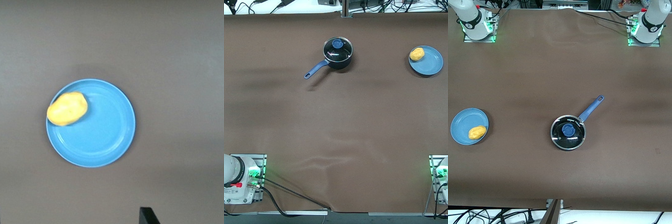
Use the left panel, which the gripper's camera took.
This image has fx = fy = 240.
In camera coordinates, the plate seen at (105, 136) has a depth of 22 in.
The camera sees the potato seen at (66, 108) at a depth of 20 in.
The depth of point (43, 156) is 22 in.
